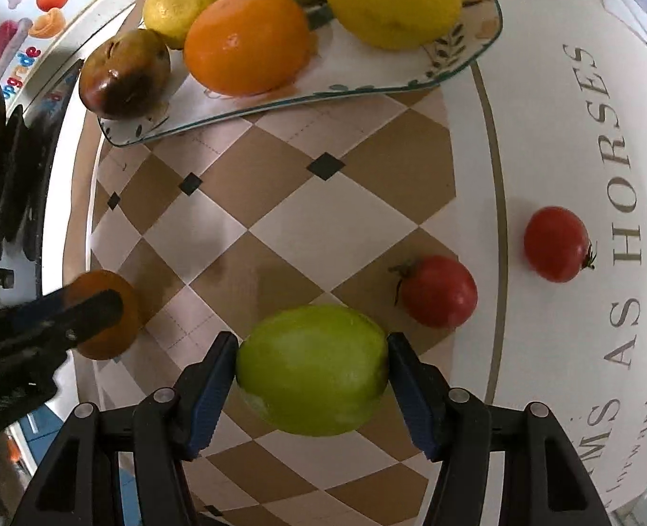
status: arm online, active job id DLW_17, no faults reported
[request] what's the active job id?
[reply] DLW_17
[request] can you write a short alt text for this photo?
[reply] a robot's view of assorted produce on a table with a brown and white diamond pattern.
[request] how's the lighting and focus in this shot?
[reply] fairly even light, mostly in focus
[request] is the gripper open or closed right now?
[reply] it's open, with its fingers spread to either side of a green fruit.
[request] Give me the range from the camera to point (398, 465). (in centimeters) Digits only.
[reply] 11.4
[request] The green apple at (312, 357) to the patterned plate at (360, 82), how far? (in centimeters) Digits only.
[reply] 11.2
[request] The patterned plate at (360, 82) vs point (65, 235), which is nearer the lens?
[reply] patterned plate at (360, 82)
